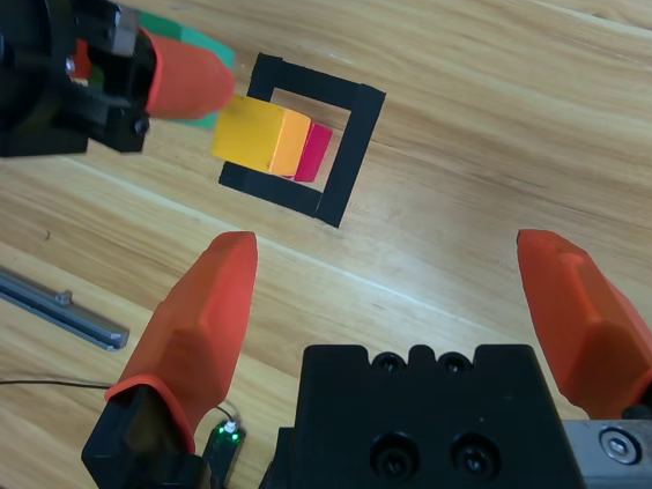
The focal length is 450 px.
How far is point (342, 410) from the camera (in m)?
0.07
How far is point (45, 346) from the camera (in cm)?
38.9
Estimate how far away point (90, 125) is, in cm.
13.8
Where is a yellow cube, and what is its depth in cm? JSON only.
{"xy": [260, 135], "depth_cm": 25.5}
